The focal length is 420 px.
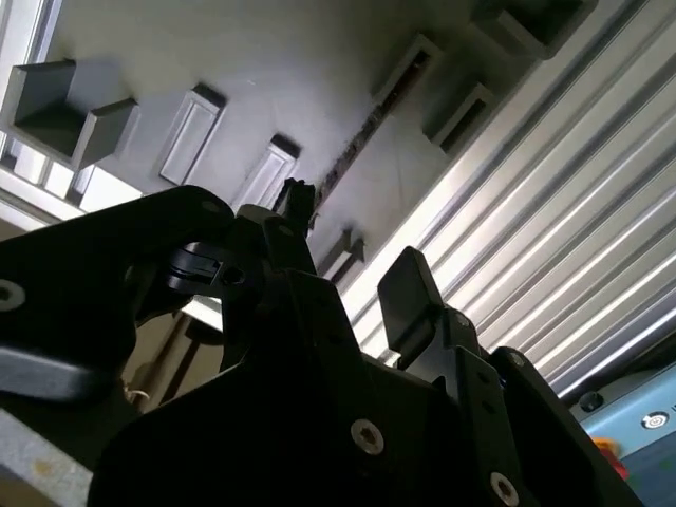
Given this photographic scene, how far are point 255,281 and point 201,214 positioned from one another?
2.0cm

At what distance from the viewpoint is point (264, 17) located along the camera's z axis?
0.661 ft

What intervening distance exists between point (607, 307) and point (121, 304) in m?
0.316

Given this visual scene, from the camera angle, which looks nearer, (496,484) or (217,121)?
(496,484)

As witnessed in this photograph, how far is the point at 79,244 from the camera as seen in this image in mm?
76

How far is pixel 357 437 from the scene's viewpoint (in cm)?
6.2

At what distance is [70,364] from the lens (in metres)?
0.059

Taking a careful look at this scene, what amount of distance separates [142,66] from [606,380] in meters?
0.381

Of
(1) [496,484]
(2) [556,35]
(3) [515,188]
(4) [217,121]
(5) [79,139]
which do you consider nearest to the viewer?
(1) [496,484]

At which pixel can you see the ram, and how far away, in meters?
[354,158], 0.231 meters

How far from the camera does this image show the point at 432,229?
0.263m

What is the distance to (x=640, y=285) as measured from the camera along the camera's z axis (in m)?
0.280

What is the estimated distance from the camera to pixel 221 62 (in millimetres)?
211

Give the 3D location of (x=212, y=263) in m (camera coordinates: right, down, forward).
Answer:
(-0.029, 0.003, 0.097)

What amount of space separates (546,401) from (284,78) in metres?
0.187

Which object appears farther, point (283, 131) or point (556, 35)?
point (283, 131)

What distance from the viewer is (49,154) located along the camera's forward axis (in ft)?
0.654

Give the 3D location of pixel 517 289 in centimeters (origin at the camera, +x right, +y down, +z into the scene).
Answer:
(12.3, 2.5, 28.4)
